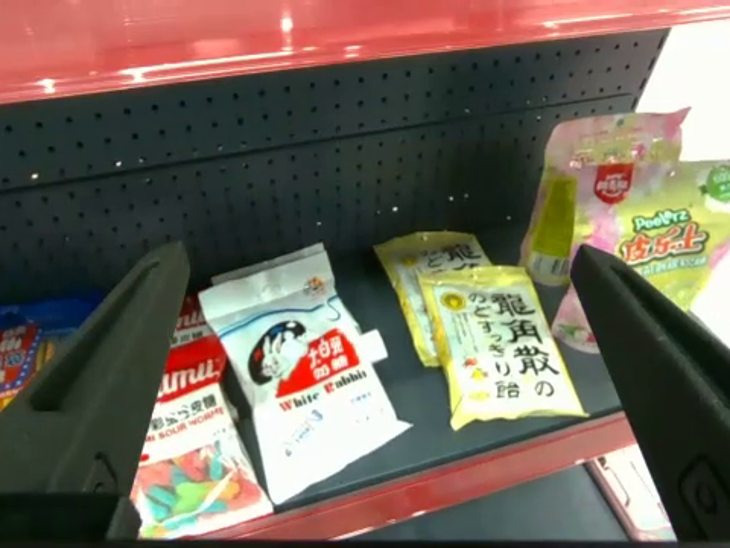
which nearer the surface at 117,443 vs the surface at 358,75 ... The surface at 117,443
which nearer the surface at 196,47 vs the surface at 241,393 ... The surface at 196,47
which nearer the surface at 166,495 vs the surface at 479,391 ... The surface at 166,495
range to the surface at 578,133 ... 20 in
true distance the surface at 241,393 to the surface at 479,391 ... 9 in
the surface at 117,443 to the surface at 358,75 dist ... 19 in
